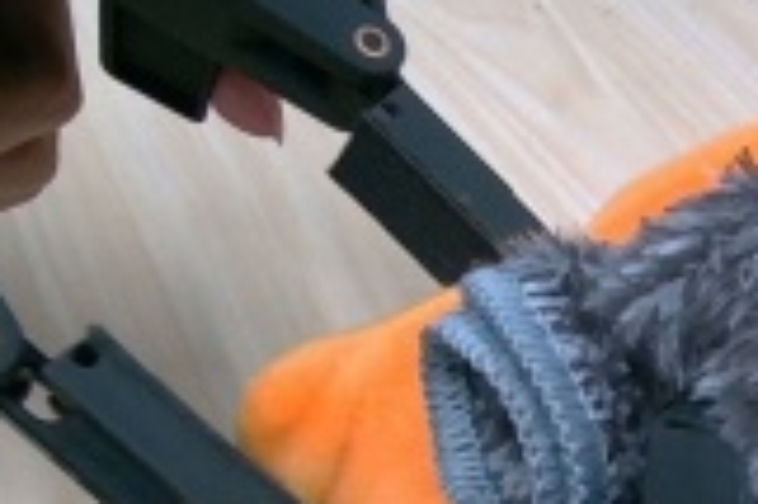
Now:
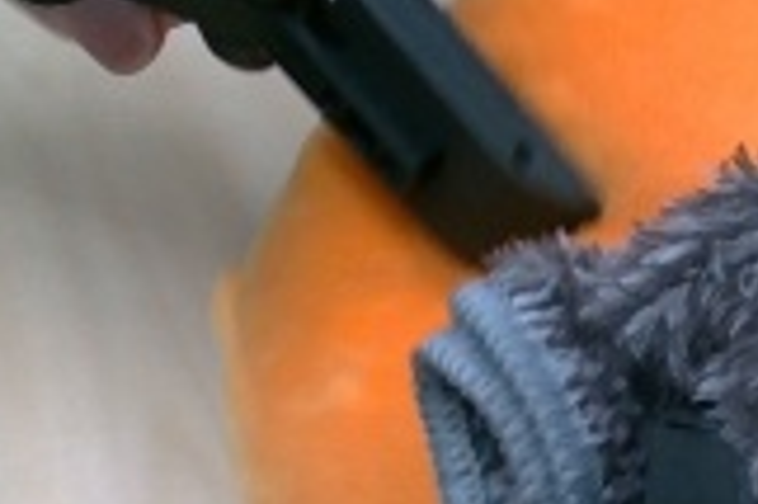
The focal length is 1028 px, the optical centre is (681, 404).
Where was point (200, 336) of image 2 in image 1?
hidden
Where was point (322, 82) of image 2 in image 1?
moved
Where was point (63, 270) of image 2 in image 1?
out of view
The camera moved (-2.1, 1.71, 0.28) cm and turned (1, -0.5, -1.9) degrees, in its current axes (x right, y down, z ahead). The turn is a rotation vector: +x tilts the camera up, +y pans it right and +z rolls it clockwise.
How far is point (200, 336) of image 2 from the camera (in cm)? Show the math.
Same point in image 1: hidden, so can't triangulate
Estimated depth: about 23.4 cm
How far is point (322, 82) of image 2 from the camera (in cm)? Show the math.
Same point in image 1: it moved, so can't triangulate
Estimated depth: about 10.4 cm
